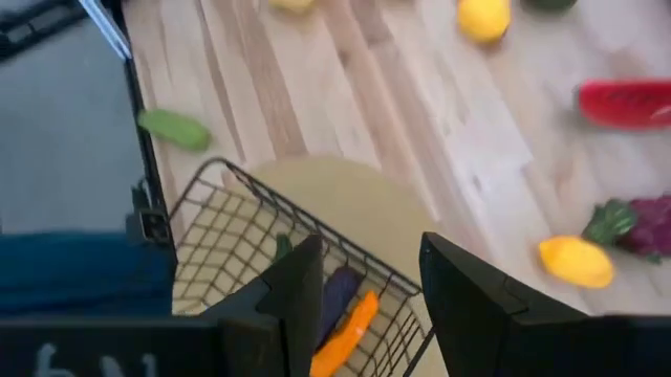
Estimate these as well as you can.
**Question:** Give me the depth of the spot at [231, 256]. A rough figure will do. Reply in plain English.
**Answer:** Relative to the camera, the spot at [231, 256] sits at a depth of 18 inches.

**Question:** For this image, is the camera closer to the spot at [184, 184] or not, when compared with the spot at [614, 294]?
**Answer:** nope

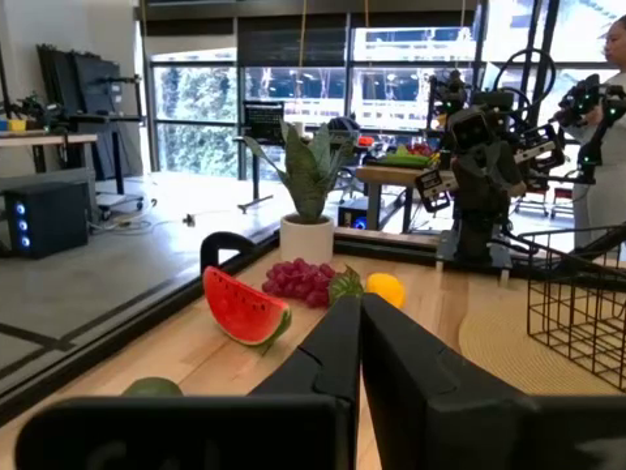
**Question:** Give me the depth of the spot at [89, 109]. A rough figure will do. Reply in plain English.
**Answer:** Relative to the camera, the spot at [89, 109] sits at a depth of 170 inches.

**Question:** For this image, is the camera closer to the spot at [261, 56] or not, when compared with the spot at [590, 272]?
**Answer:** nope

